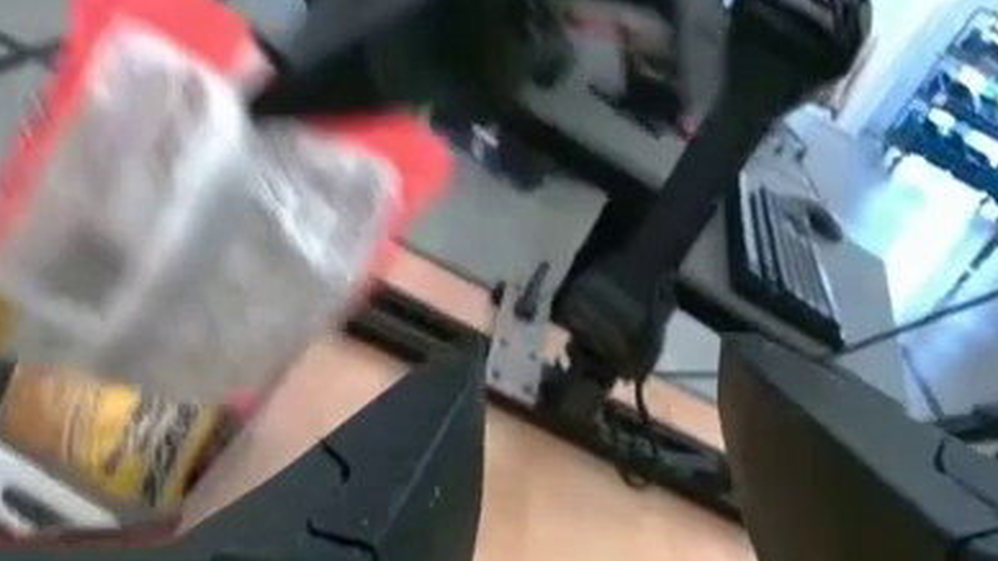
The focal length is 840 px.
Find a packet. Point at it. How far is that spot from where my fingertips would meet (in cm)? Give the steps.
Where the fingertips would meet: at (595, 362), depth ≈ 11.0 cm
Packet: at (171, 245), depth ≈ 22.0 cm
Ahead = object depth - fingertip depth = 22.0 - 11.0 = 11.0 cm
Right of the fingertips ≈ -10.2 cm
Down from the fingertips ≈ -1.1 cm
Straight-line distance = √(ahead² + right² + down²) = √(11.0² + (-10.2)² + (-1.1)²) = 15.0 cm
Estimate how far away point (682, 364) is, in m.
0.941
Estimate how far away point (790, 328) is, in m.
1.010
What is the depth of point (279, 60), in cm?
23.2
